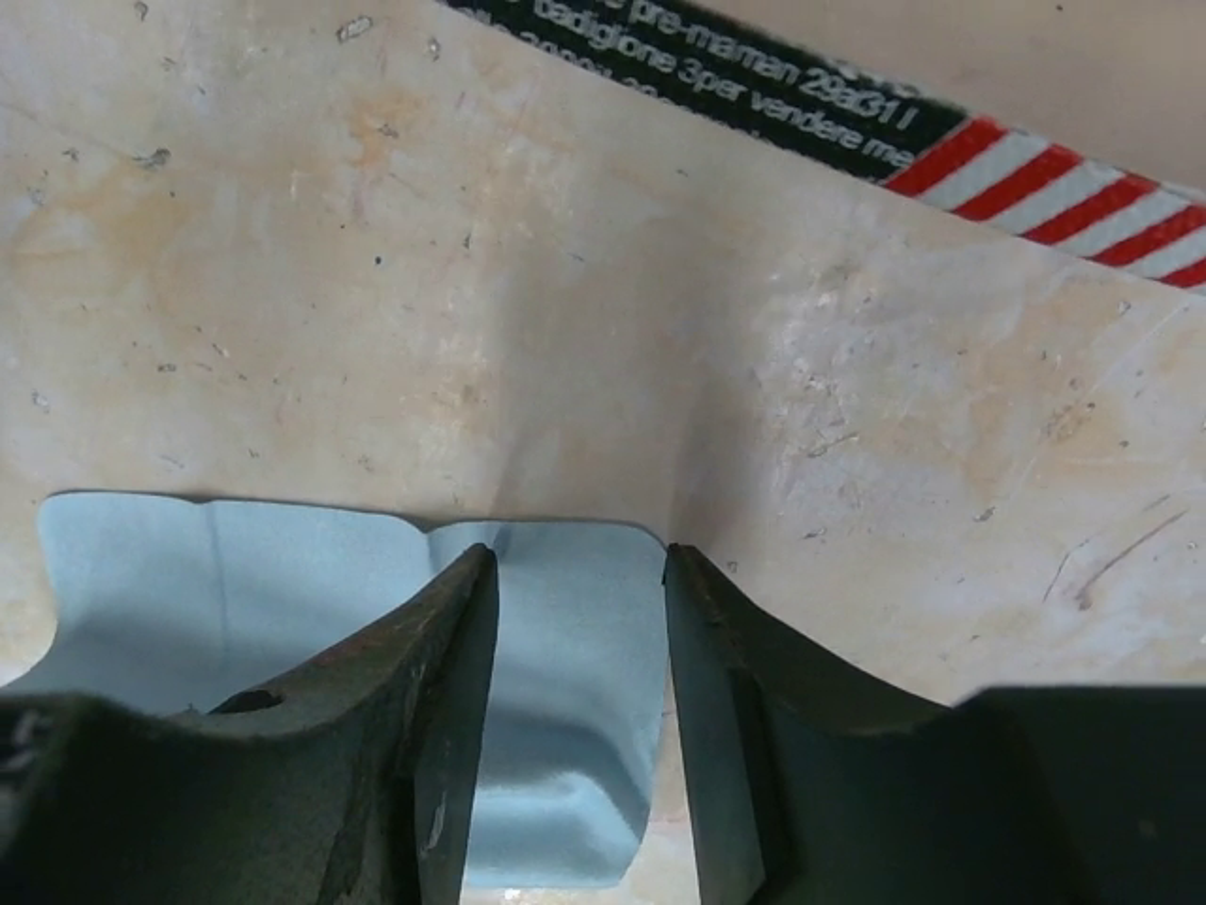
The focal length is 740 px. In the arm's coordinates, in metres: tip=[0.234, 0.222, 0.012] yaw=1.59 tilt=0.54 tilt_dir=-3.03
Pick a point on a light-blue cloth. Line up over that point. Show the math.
Light-blue cloth: pixel (227, 568)
Spot straight below the gripper: (585, 552)
Error right in the picture ≈ -0.077 m
Error up in the picture ≈ -0.007 m
Picture right, in the arm's axes = (cos(yaw), sin(yaw)) = (cos(1.59), sin(1.59)) = (-0.019, 1.000)
Picture up, in the arm's axes = (-sin(yaw), cos(yaw)) = (-1.000, -0.019)
Move = error right × picture right + error up × picture up = -0.077 × (-0.019, 1.000) + (-0.007) × (-1.000, -0.019) = (0.008, -0.077) m
Target = tip + move = (0.234, 0.222) + (0.008, -0.077) = (0.242, 0.145) m
Length of the move = √(0.008² + (-0.077)²) = 0.077 m
Already lined up (within 0.02 m)? 0.077 ≥ 0.02, so no
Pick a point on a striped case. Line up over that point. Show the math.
Striped case: pixel (1056, 168)
Spot straight below the gripper: (585, 552)
Error right in the picture ≈ 0.051 m
Error up in the picture ≈ 0.072 m
Picture right, in the arm's axes = (cos(yaw), sin(yaw)) = (cos(1.59), sin(1.59)) = (-0.019, 1.000)
Picture up, in the arm's axes = (-sin(yaw), cos(yaw)) = (-1.000, -0.019)
Move = error right × picture right + error up × picture up = 0.051 × (-0.019, 1.000) + 0.072 × (-1.000, -0.019) = (-0.073, 0.050) m
Target = tip + move = (0.234, 0.222) + (-0.073, 0.050) = (0.161, 0.272) m
Length of the move = √((-0.073)² + 0.050²) = 0.088 m
Already lined up (within 0.02 m)? 0.088 ≥ 0.02, so no
